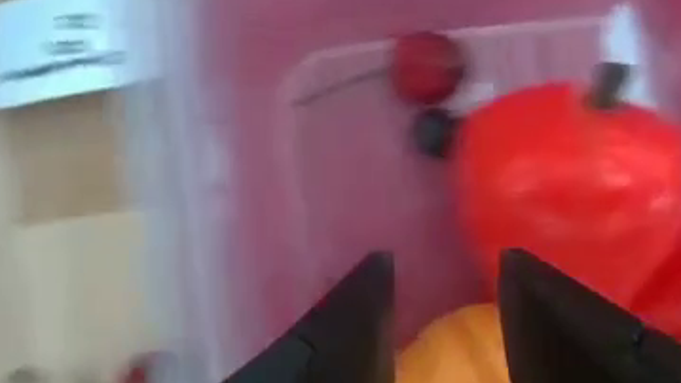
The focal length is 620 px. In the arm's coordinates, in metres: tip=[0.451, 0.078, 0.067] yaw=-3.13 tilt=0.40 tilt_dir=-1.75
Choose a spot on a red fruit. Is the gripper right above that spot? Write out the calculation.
Red fruit: pixel (577, 182)
Going straight down, the gripper lands at: (403, 236)
Error right in the image ≈ 0.032 m
Error up in the image ≈ 0.016 m
Image right, in the arm's axes = (cos(yaw), sin(yaw)) = (cos(-3.13), sin(-3.13)) = (-1.000, -0.012)
Image up, in the arm's axes = (-sin(yaw), cos(yaw)) = (0.012, -1.000)
Move = error right × image right + error up × image up = 0.032 × (-1.000, -0.012) + 0.016 × (0.012, -1.000) = (-0.032, -0.016) m
Goal = tip + move = (0.451, 0.078) + (-0.032, -0.016) = (0.419, 0.062) m
Distance to move = √((-0.032)² + (-0.016)²) = 0.036 m
Lined up (within 0.02 m)? 0.036 ≥ 0.02, so no
